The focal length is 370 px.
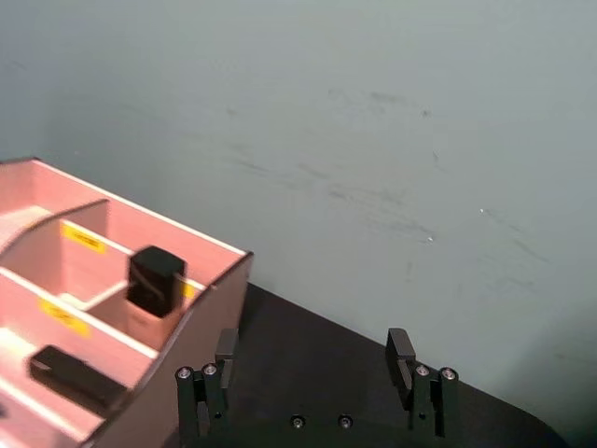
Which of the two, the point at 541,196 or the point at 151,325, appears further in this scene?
the point at 541,196

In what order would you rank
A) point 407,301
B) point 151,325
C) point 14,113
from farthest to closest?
1. point 14,113
2. point 407,301
3. point 151,325

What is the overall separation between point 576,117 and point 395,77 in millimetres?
172

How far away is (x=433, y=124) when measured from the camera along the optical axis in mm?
388

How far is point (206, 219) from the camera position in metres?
0.543

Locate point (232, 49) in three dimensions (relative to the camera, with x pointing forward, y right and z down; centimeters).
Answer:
(44.1, -7.6, -21.2)

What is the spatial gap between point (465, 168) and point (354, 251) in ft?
0.542

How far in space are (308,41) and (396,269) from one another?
288 mm

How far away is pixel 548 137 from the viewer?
353 mm

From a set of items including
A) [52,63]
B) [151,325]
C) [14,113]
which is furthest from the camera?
[14,113]

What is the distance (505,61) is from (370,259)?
0.256 meters

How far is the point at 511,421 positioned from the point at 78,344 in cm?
45.3

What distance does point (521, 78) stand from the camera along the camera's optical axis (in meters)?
0.345

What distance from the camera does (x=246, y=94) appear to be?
455mm

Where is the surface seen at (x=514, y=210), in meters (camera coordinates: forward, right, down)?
(0.387, 0.232, -0.015)

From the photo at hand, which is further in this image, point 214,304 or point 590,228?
point 590,228

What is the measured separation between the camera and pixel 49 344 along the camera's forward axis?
0.281 metres

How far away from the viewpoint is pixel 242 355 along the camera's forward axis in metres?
0.403

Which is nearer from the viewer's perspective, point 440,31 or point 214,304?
point 214,304

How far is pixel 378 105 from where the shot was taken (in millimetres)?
402

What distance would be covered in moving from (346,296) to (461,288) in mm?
145

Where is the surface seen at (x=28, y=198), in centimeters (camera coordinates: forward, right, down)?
(40.7, -29.9, -2.9)

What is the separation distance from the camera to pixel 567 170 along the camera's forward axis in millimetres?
357
